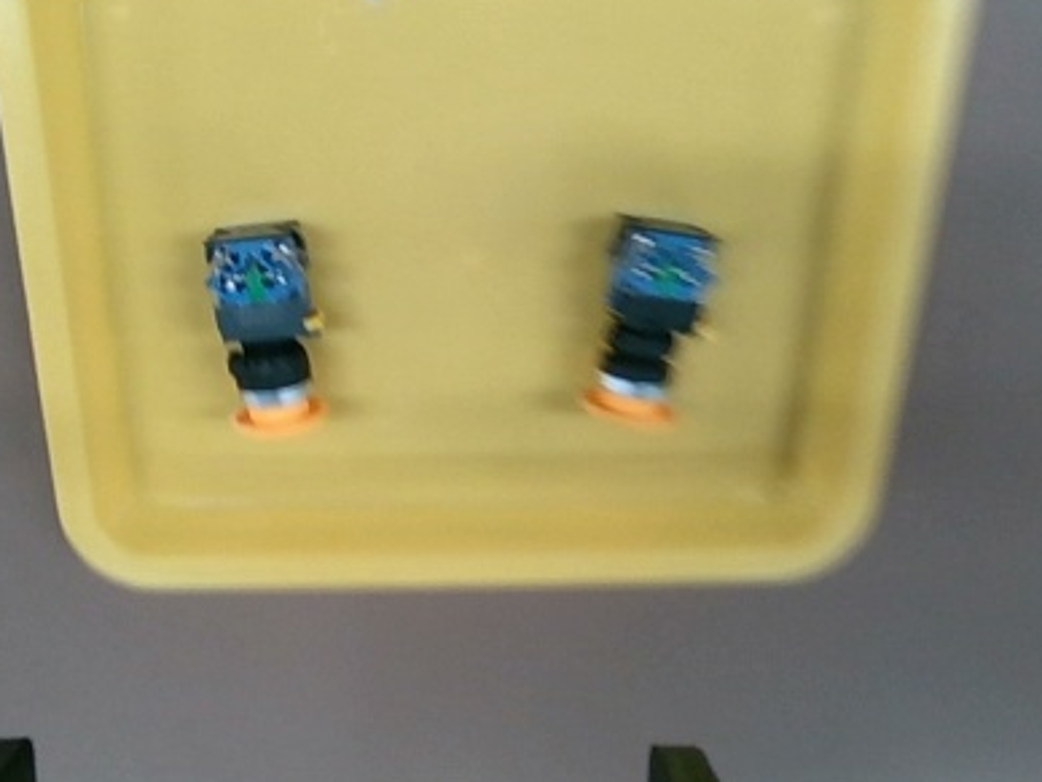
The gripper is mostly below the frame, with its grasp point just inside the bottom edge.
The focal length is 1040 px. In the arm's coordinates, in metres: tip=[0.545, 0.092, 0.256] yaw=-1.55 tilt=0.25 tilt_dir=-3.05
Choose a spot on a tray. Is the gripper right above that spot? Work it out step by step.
Tray: pixel (471, 95)
Where the gripper would land: (375, 301)
Offset right in the picture ≈ 0.039 m
Offset up in the picture ≈ 0.079 m
Picture right, in the arm's axes = (cos(yaw), sin(yaw)) = (cos(-1.55), sin(-1.55)) = (0.021, -1.000)
Picture up, in the arm's axes = (-sin(yaw), cos(yaw)) = (1.000, 0.021)
Move = offset right × picture right + offset up × picture up = 0.039 × (0.021, -1.000) + 0.079 × (1.000, 0.021) = (0.080, -0.037) m
New position = tip + move = (0.545, 0.092) + (0.080, -0.037) = (0.625, 0.055) m
Length of the move = √(0.080² + (-0.037)²) = 0.088 m
Lined up (within 0.02 m)? 0.088 ≥ 0.02, so no
